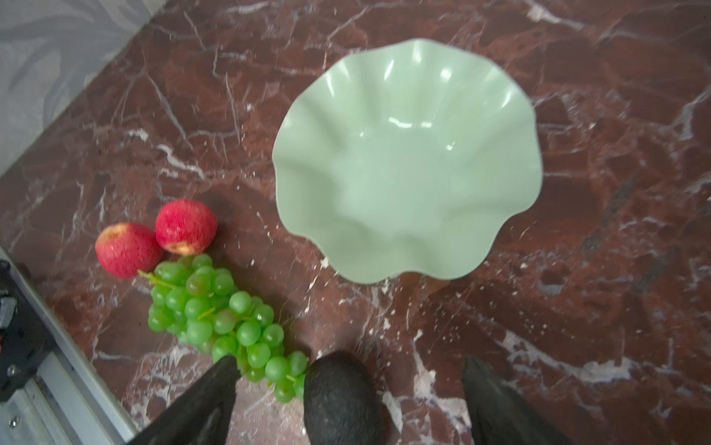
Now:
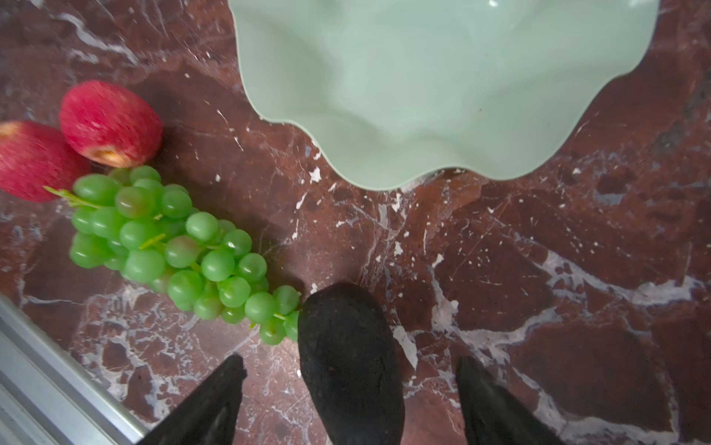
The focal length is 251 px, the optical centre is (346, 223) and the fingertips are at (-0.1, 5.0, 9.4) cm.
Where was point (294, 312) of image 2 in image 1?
[302, 375]
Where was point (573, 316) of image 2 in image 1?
[531, 389]
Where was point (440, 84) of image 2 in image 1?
[418, 199]
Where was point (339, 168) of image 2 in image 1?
[338, 267]
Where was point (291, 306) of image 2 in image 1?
[301, 370]
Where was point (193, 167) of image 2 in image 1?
[235, 254]
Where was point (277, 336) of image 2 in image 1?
[288, 395]
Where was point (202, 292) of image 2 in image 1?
[235, 354]
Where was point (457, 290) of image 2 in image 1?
[434, 362]
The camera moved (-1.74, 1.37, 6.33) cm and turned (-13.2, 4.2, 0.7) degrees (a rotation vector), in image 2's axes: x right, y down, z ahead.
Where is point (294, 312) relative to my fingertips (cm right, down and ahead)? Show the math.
In image 1: (302, 375)
Lens distortion: small
Without the rotation = (302, 375) rotated by (13.2, -4.2, -0.7) degrees = (290, 307)
Parallax in y = 307 - 312 = -5 px, too small to triangulate
Depth by eye ≈ 17.5 cm
Right of the camera ≈ -3.6 cm
Down from the camera ≈ 5.8 cm
Offset = (right, down, depth) - fingertips = (-3.6, 5.8, 17.5) - (-0.1, 5.0, 9.4) = (-3.5, 0.8, 8.1) cm
Between the fingers? no
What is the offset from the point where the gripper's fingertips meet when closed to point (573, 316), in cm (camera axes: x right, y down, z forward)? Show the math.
In image 1: (531, 389)
Lens distortion: small
Without the rotation = (531, 389) rotated by (13.2, -4.2, -0.7) degrees = (488, 309)
Parallax in x = 488 - 573 = -85 px
Pixels from centre = 488 - 346 = 142 px
Depth = (focal length × move right - pixels from centre × move ahead) / parallax = (251 × (-1.74) - 142 × 6.33) / (-85) = (-436.74 - 898.86) / (-85) = -1335.6 / (-85) = 15.7 cm
Right of the camera ≈ 14.2 cm
Down from the camera ≈ 5.5 cm
Offset = (right, down, depth) - fingertips = (14.2, 5.5, 15.7) - (-0.1, 5.0, 9.4) = (14.3, 0.5, 6.3) cm
Between the fingers? no
